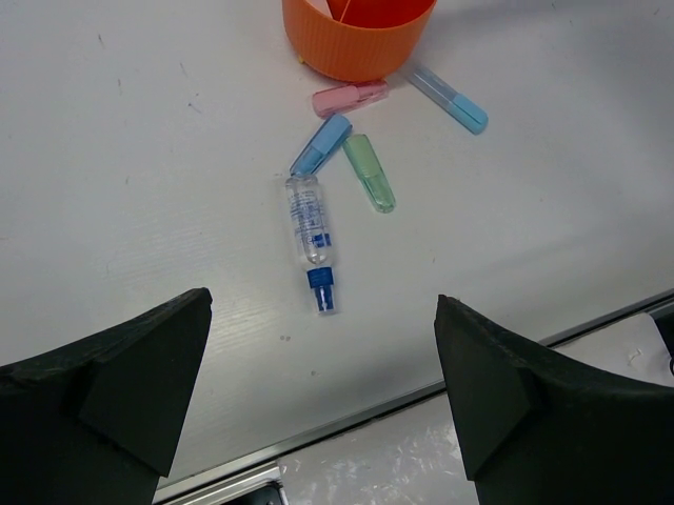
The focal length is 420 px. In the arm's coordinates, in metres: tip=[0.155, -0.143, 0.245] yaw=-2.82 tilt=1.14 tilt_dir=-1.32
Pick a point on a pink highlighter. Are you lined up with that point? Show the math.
Pink highlighter: at (338, 100)
Going straight down, the gripper lands at: (288, 339)
Gap right in the picture ≈ 0.041 m
Gap up in the picture ≈ 0.244 m
Picture right, in the arm's axes = (cos(yaw), sin(yaw)) = (cos(-2.82), sin(-2.82)) = (-0.949, -0.316)
Picture up, in the arm's axes = (-sin(yaw), cos(yaw)) = (0.316, -0.949)
Move = gap right * picture right + gap up * picture up = 0.041 * (-0.949, -0.316) + 0.244 * (0.316, -0.949) = (0.038, -0.245) m
Target = tip + move = (0.155, -0.143) + (0.038, -0.245) = (0.193, -0.388) m
Length of the move = sqrt(0.038^2 + (-0.245)^2) = 0.248 m
Lined up (within 0.02 m)? 0.248 >= 0.02, so no
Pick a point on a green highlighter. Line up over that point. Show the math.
Green highlighter: at (359, 149)
Going straight down, the gripper lands at: (288, 339)
Gap right in the picture ≈ 0.063 m
Gap up in the picture ≈ 0.189 m
Picture right, in the arm's axes = (cos(yaw), sin(yaw)) = (cos(-2.82), sin(-2.82)) = (-0.949, -0.316)
Picture up, in the arm's axes = (-sin(yaw), cos(yaw)) = (0.316, -0.949)
Move = gap right * picture right + gap up * picture up = 0.063 * (-0.949, -0.316) + 0.189 * (0.316, -0.949) = (0.000, -0.199) m
Target = tip + move = (0.155, -0.143) + (0.000, -0.199) = (0.155, -0.342) m
Length of the move = sqrt(0.000^2 + (-0.199)^2) = 0.199 m
Lined up already (within 0.02 m)? 0.199 >= 0.02, so no
